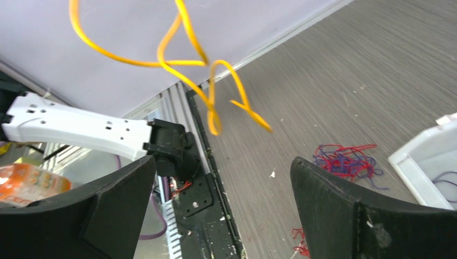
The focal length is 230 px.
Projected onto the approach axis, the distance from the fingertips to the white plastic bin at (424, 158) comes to 10.7 cm.
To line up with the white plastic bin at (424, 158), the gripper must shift right.
